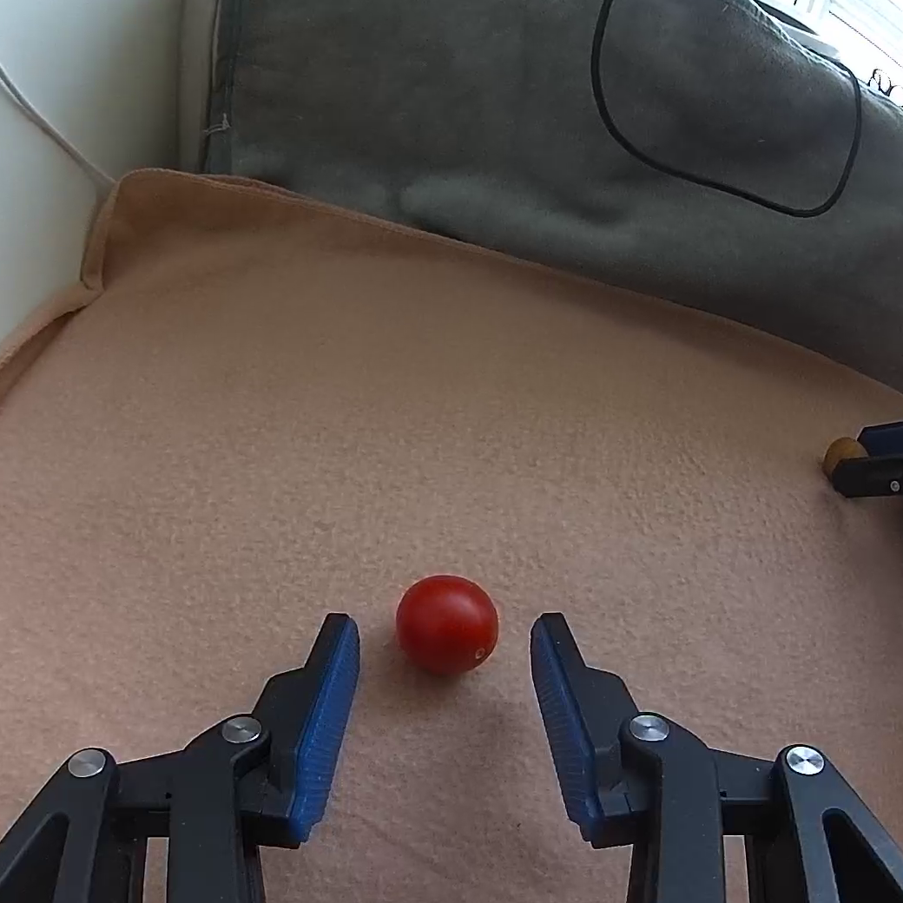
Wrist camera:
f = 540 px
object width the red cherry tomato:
2.4 cm
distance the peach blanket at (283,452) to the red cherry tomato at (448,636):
8.3 cm
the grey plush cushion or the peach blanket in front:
the peach blanket
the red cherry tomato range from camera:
11.6 cm
